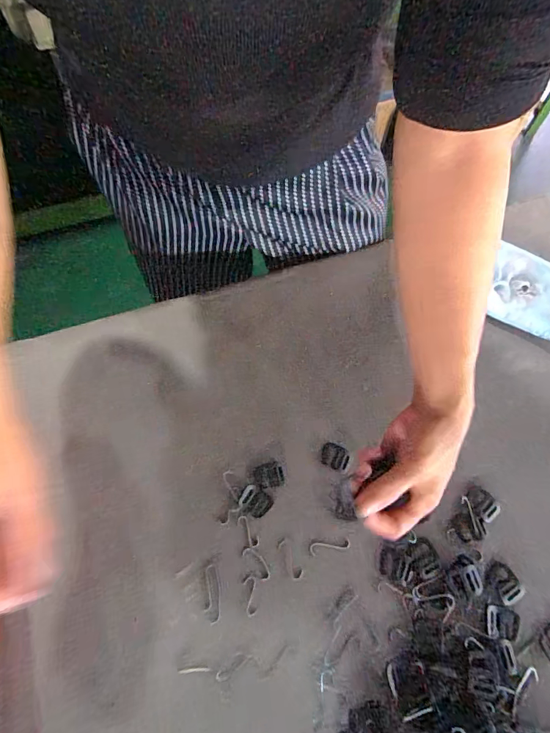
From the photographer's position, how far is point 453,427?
0.305 metres

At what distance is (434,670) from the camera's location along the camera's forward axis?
0.336 metres

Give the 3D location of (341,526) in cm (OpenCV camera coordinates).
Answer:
(6.6, 15.8, 38.8)

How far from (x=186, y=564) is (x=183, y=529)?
0.031 meters

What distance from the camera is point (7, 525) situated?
0.730 ft

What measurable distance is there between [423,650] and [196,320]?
1.327 ft

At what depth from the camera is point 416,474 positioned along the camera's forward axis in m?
0.305

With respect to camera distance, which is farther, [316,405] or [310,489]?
[316,405]

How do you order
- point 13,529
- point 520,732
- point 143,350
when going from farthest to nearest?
point 143,350 > point 520,732 > point 13,529

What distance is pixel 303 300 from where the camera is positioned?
49.7 cm

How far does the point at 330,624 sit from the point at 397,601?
0.066 meters

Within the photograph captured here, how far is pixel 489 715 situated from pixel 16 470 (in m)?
0.411

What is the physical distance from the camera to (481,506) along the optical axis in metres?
0.399

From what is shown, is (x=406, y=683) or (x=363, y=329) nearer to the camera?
(x=406, y=683)

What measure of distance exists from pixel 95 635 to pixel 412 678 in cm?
27.9

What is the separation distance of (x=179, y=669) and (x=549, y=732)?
31.1 cm

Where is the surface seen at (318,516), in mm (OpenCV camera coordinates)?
(43, 150, 394)

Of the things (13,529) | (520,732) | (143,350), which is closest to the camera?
(13,529)

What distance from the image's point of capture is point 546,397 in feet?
1.572

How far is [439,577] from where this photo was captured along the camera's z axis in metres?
0.369

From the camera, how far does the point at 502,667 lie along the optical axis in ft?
1.120

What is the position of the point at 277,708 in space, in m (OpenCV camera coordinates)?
(0.002, 0.285, 0.328)

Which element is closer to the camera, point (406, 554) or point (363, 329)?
point (406, 554)
